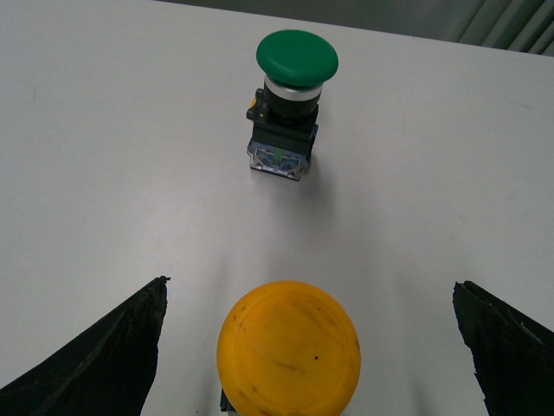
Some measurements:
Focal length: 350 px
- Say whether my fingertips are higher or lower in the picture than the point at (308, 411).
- The fingertips are higher in the picture.
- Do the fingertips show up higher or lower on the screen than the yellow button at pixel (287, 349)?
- In the image, the fingertips appear higher than the yellow button at pixel (287, 349).
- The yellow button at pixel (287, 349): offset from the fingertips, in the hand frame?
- Left by 5 millimeters, then down by 0 millimeters, then back by 20 millimeters.
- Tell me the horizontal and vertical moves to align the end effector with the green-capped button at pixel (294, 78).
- Left by 1 millimeter, then up by 45 millimeters.
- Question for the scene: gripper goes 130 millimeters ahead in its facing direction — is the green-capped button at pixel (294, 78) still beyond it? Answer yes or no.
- No.
